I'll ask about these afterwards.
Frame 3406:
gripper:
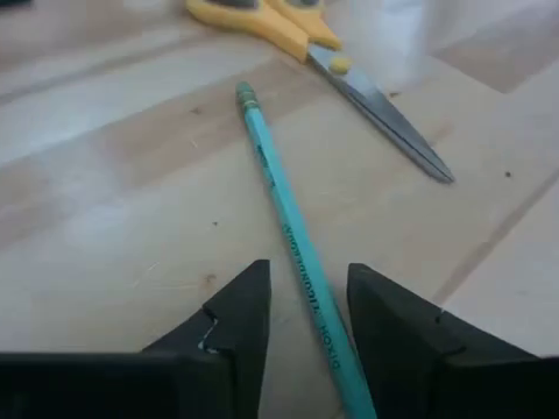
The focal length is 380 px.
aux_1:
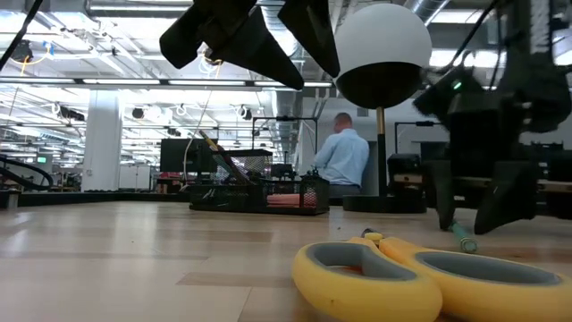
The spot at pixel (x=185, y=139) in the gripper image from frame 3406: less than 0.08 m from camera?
nope

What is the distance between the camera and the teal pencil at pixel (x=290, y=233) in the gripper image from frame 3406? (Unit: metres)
~0.112 m

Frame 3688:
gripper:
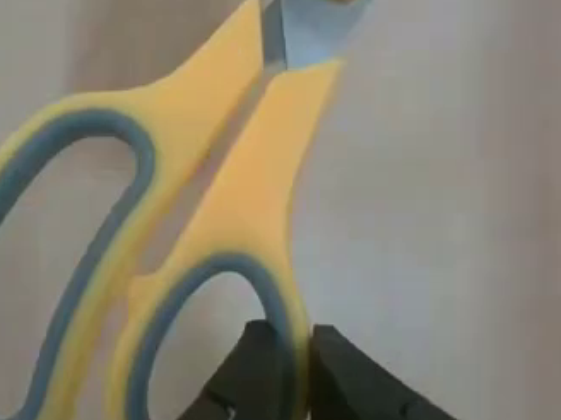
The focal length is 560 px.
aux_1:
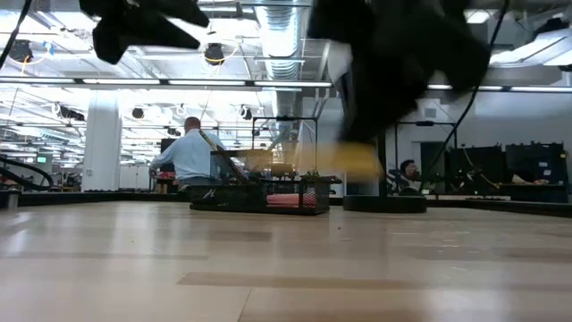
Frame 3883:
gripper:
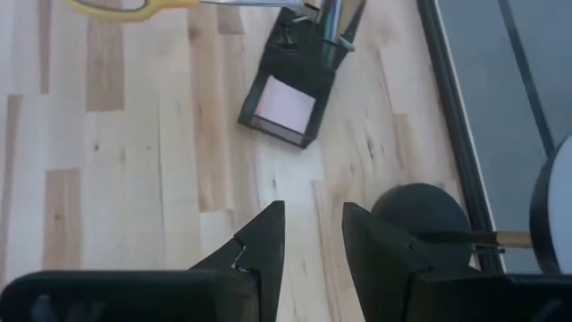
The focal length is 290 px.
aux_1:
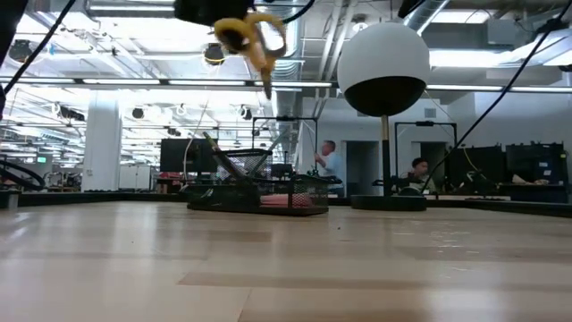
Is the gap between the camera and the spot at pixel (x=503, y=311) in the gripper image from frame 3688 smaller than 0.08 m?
nope

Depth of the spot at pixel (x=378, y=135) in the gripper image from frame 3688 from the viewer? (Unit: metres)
~0.168 m

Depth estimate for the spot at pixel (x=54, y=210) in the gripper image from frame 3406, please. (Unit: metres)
~0.112 m

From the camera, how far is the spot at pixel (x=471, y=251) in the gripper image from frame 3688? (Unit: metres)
~0.167 m

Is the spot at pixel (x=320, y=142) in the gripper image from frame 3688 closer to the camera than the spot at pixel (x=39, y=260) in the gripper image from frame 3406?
nope

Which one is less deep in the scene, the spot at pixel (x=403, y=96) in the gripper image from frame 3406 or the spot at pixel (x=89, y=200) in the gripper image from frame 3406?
the spot at pixel (x=89, y=200) in the gripper image from frame 3406

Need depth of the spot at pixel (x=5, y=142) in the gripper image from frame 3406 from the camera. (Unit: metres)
~0.133 m

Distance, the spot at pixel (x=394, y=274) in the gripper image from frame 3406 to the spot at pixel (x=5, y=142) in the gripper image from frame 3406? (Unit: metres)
~0.141 m

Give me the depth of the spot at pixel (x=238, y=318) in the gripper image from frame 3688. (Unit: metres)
~0.146 m

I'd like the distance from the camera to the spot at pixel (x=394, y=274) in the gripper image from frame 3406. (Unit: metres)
~0.111 m

